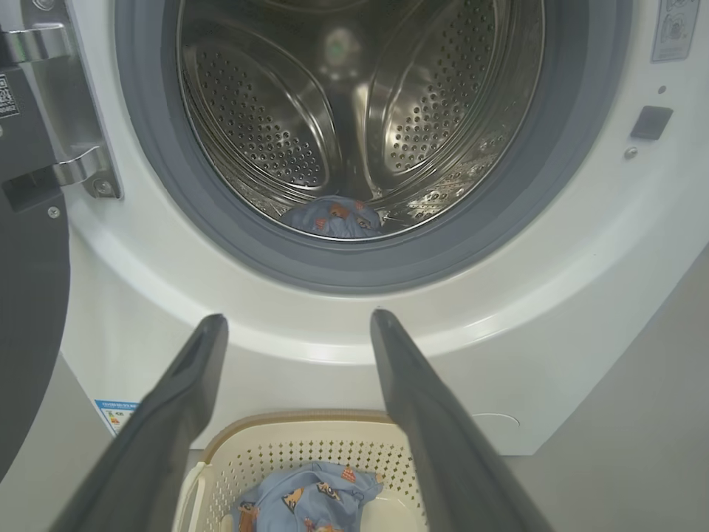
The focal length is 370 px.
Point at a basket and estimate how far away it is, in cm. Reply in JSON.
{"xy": [267, 444], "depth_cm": 41.2}
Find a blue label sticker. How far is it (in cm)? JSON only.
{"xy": [113, 414], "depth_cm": 42.1}
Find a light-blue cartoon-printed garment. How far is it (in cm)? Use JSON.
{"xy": [310, 499], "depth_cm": 38.1}
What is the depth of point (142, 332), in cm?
33.3
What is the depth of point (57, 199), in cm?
21.6
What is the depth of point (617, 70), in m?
0.215
